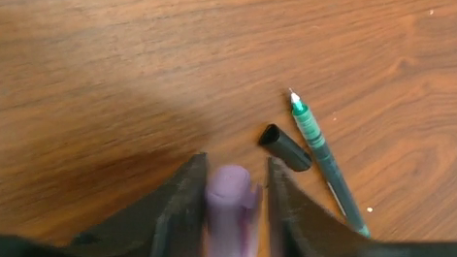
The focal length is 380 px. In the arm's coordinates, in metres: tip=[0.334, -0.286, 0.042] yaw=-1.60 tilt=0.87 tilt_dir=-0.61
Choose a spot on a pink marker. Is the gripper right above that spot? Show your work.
Pink marker: at (234, 199)
Spot straight below the gripper: (203, 149)
Gap right in the picture ≈ -0.014 m (as if seen from straight overhead; perspective puts the point's pixel right of the landing spot)
Gap up in the picture ≈ -0.002 m
Picture right, in the arm's axes = (cos(yaw), sin(yaw)) = (cos(-1.60), sin(-1.60)) = (-0.029, -1.000)
Picture up, in the arm's axes = (-sin(yaw), cos(yaw)) = (1.000, -0.029)
Move = gap right × picture right + gap up × picture up = -0.014 × (-0.029, -1.000) + (-0.002) × (1.000, -0.029) = (-0.002, 0.014) m
Goal = tip + move = (0.334, -0.286) + (-0.002, 0.014) = (0.332, -0.272) m
Distance to move = √((-0.002)² + 0.014²) = 0.014 m
Lined up (within 0.02 m)? 0.014 < 0.02, so yes
